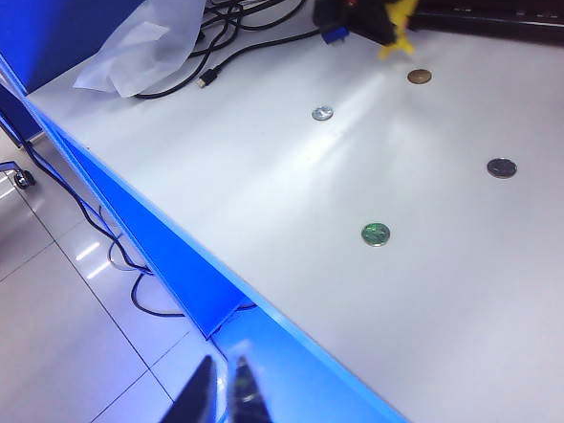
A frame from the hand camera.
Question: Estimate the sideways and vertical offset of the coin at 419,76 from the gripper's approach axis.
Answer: Move the gripper 142 millimetres right and 36 millimetres down.

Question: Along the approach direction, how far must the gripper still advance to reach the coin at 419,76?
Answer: 334 millimetres forward.

